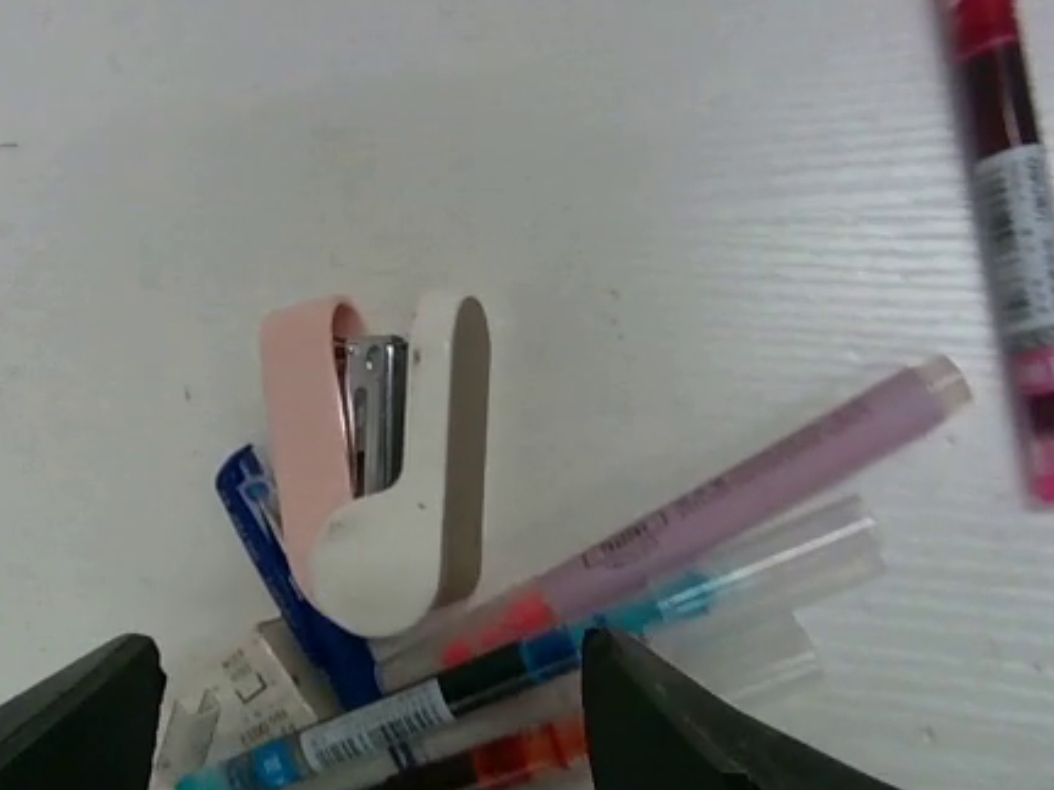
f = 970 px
Grasp planning: width of the stapler seen at (387, 458)? Use a full sentence. -> Edge to edge, the stapler seen at (387, 458) spans 4.0 cm.
How far away from the viewer does the lone pen seen at (1011, 214) sit? Use a full sentence. -> Measured from the camera, the lone pen seen at (1011, 214) is 16.0 cm away.
